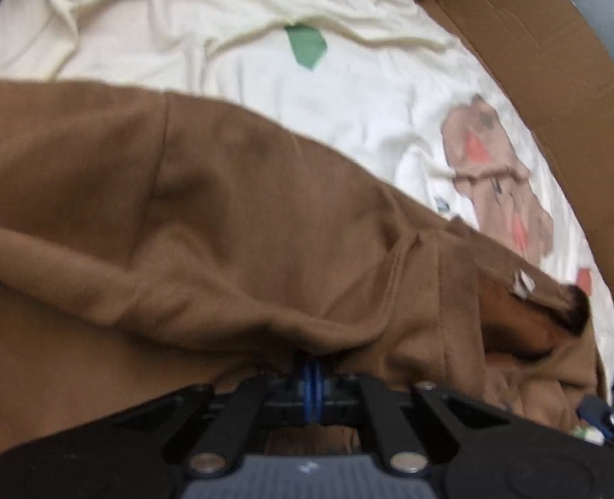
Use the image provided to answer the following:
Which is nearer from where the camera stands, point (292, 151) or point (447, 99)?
point (292, 151)

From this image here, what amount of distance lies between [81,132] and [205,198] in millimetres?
65

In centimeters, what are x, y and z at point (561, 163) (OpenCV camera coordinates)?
(44.8, -16.1, 46.3)

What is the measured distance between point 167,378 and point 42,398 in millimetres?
62

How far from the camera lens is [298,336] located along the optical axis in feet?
0.426

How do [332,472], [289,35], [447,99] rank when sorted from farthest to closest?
[447,99] > [289,35] > [332,472]

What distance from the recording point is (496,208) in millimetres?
295

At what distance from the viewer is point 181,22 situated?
0.191 m

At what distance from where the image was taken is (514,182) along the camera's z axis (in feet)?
1.086

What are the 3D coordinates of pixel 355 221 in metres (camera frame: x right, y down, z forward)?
(0.025, -0.015, 0.176)

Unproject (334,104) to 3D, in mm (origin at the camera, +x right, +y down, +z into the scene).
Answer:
(20, -107, 234)

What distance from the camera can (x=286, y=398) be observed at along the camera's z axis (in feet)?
0.306

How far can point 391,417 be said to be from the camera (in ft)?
0.233

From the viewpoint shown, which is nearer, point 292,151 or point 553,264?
point 292,151

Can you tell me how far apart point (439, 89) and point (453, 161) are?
93 millimetres

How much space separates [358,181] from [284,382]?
0.120m

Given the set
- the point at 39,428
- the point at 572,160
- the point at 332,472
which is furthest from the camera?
the point at 572,160

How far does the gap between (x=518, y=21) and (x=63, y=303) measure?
0.673 metres

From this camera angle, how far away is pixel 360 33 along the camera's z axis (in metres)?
0.271

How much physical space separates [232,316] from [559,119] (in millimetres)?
610

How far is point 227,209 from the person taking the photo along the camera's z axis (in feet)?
0.494

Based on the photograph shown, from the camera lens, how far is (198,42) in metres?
0.194

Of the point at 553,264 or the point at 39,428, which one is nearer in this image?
the point at 39,428
